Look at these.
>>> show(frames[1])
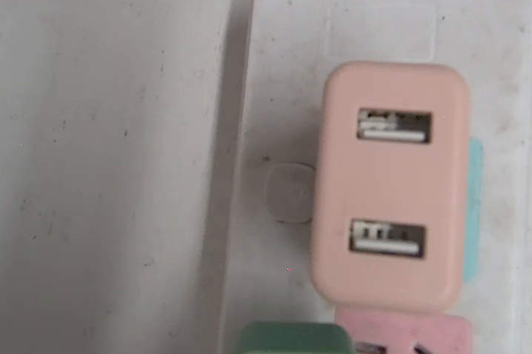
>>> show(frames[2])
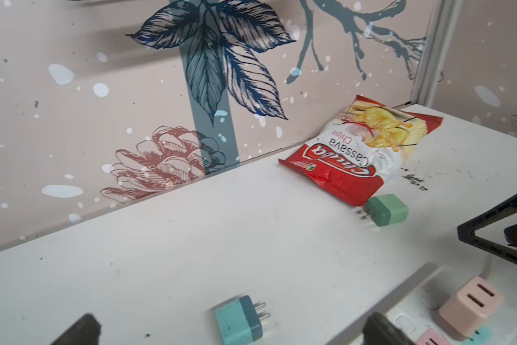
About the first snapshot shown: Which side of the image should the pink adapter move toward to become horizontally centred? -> left
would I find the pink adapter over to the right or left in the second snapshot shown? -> right
